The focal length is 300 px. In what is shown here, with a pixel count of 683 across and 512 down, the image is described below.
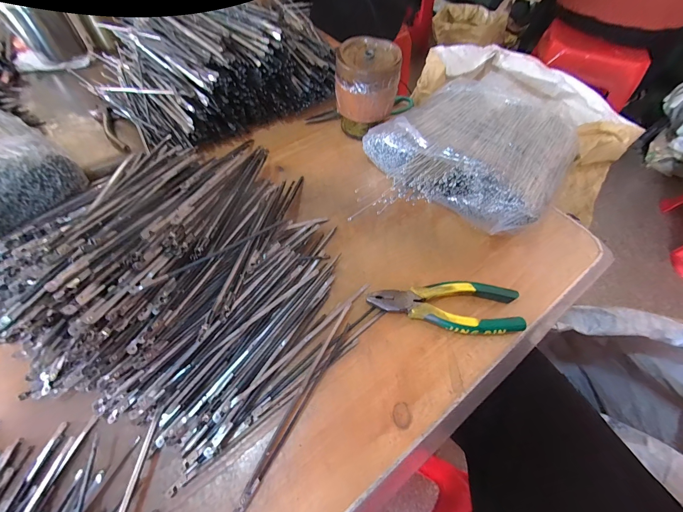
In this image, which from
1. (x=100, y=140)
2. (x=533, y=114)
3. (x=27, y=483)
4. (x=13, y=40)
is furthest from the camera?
(x=13, y=40)

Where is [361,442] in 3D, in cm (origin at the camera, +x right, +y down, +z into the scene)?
(1.7, 15.9, 25.4)

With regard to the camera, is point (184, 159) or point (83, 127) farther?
point (83, 127)

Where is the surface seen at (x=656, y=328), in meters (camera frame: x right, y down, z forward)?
(0.496, 0.114, 0.468)

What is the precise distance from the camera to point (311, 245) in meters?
0.349

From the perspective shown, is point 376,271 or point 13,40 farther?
point 13,40

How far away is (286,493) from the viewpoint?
0.234m

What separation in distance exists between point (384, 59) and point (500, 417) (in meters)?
0.468

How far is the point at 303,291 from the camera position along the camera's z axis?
0.314m

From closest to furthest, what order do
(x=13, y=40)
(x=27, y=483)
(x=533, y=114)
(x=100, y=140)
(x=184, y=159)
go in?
(x=27, y=483)
(x=184, y=159)
(x=533, y=114)
(x=100, y=140)
(x=13, y=40)

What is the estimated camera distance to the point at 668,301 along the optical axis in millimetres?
1046

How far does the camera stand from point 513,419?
0.337m

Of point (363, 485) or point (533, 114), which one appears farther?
point (533, 114)

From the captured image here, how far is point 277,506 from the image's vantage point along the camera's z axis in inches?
9.05

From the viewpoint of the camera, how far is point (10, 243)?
27.4cm

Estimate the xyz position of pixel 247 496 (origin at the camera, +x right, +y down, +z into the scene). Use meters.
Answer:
(-0.072, 0.185, 0.228)

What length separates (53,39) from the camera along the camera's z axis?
19.80 inches

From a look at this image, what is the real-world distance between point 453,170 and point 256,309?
25.8 centimetres

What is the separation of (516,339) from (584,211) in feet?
0.872

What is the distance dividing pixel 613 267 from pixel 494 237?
102.4 centimetres

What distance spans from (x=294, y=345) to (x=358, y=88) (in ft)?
1.061

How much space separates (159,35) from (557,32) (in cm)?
134.9

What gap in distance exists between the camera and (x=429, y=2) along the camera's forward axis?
188.6 cm
